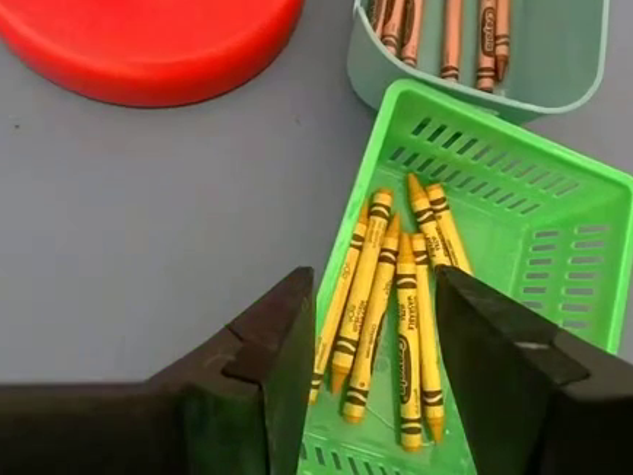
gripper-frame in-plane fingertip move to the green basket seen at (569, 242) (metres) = right: 0.093; down: 0.030
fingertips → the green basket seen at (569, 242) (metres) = 0.137
